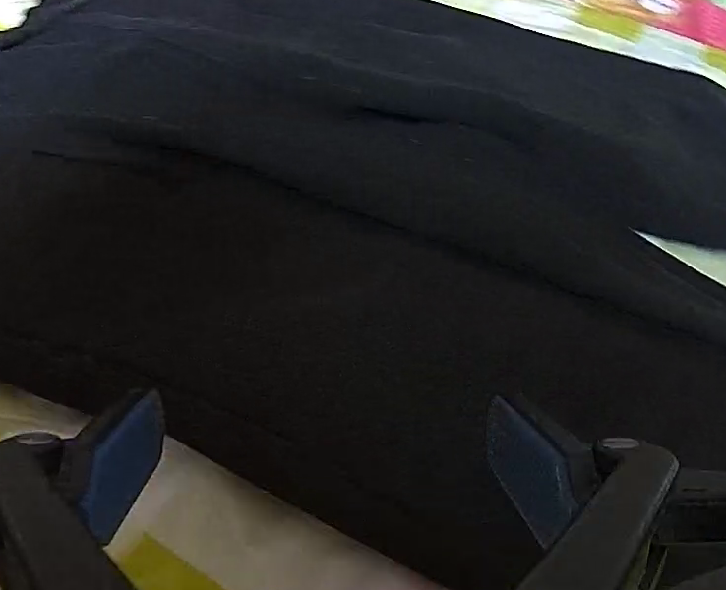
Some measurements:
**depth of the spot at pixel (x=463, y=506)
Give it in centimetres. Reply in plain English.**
Close to 20.8 centimetres.

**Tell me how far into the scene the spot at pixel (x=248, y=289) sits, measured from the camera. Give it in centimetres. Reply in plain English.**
About 26.5 centimetres.

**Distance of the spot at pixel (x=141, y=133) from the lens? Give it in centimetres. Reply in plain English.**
It's 32.8 centimetres away.

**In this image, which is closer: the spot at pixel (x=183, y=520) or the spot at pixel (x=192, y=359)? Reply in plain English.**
The spot at pixel (x=183, y=520) is closer to the camera.

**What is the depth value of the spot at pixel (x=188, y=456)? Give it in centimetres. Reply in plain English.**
About 21.9 centimetres.

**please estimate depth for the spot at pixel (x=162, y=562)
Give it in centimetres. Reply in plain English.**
It's roughly 19.4 centimetres from the lens.

